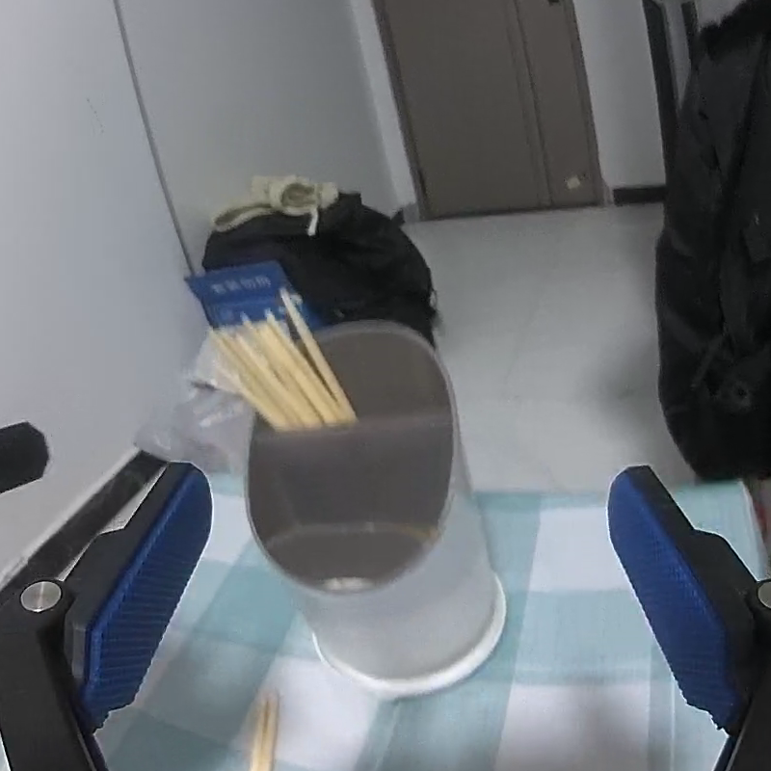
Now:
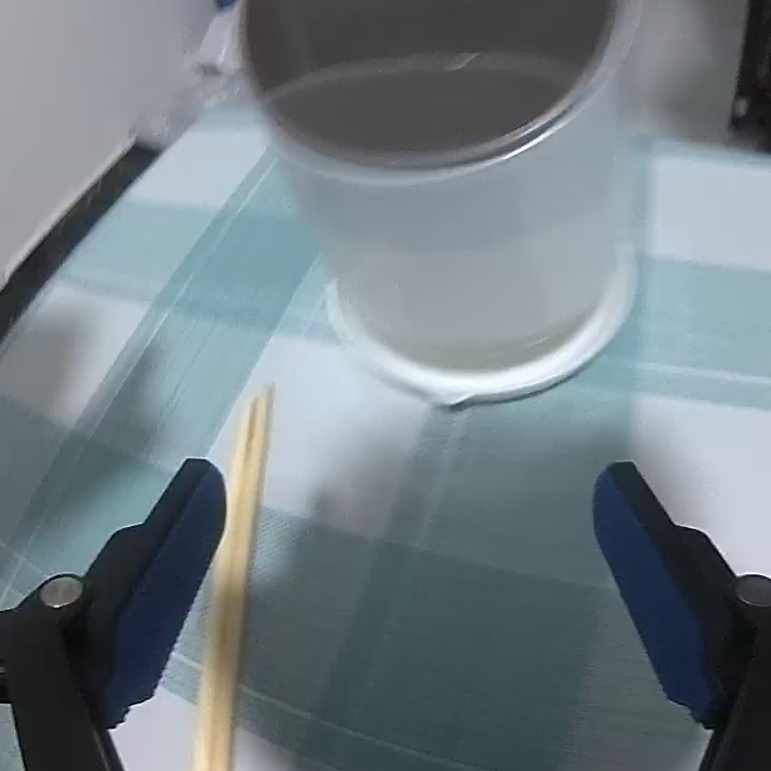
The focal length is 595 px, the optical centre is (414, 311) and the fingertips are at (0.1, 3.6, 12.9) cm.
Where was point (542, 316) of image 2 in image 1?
[443, 649]
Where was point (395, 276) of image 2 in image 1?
[349, 638]
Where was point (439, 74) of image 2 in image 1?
[361, 536]
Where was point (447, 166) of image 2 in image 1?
[365, 593]
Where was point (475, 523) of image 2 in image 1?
[407, 767]
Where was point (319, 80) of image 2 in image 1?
[296, 533]
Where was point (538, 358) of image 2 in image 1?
[446, 668]
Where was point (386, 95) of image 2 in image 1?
[334, 548]
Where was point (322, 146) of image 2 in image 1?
[302, 579]
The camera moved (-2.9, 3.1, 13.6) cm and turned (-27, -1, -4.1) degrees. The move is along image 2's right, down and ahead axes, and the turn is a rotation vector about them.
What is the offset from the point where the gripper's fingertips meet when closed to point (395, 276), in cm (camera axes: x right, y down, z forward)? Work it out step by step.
Same point in image 1: (349, 638)
Lens distortion: too large to triangulate
Depth ≈ 16.3 cm
Right of the camera = (x - centre x) · depth / focal length = (395 - 414) · 16.3 / 595 = -0.5 cm
Down from the camera = (y - centre y) · depth / focal length = (276 - 311) · 16.3 / 595 = -1.0 cm
From the fingertips = (right, down, depth) - fingertips = (-0.5, -1.0, 16.3) - (0.1, 3.6, 12.9) = (-0.6, -4.6, 3.4) cm
Would the fingertips close on that exact spot? no
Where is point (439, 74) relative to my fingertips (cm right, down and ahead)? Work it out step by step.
Same point in image 1: (361, 536)
Lens distortion: too large to triangulate
Depth ≈ 14.0 cm
Right of the camera ≈ 0.6 cm
Down from the camera ≈ -5.9 cm
From the fingertips = (right, down, depth) - fingertips = (0.6, -5.9, 14.0) - (0.1, 3.6, 12.9) = (0.5, -9.5, 1.1) cm
Would the fingertips close on that exact spot? no
